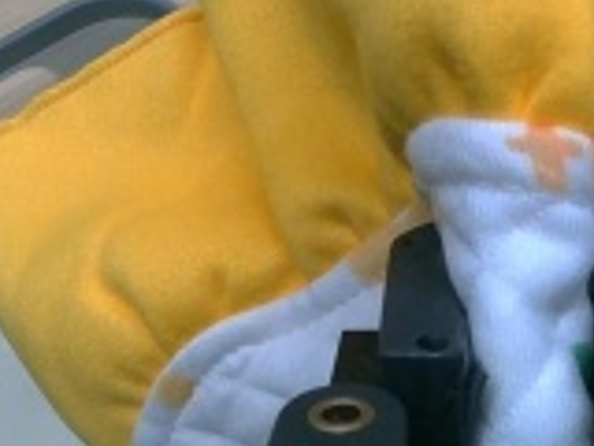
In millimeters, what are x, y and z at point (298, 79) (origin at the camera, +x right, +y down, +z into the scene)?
(1, -21, 120)

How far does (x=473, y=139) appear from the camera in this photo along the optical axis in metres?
0.078

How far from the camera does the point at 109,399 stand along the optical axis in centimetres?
13.9

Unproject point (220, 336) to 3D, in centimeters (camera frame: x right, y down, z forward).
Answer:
(-1.1, 1.7, 12.5)

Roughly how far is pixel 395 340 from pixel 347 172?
0.044 m

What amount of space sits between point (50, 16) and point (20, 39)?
14 mm

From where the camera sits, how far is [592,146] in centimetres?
7.7

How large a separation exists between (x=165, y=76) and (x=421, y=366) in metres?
0.110

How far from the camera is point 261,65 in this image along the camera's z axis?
0.125m

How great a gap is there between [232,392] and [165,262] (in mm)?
25

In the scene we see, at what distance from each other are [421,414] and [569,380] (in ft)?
0.056

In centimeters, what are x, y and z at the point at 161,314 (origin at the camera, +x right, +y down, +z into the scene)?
(-2.1, 1.4, 13.3)

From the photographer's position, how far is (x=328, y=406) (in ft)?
0.242

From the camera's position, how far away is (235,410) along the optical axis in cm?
12.2

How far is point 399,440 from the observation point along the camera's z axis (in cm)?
6.8

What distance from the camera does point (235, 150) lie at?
0.155m

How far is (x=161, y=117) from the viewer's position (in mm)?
168
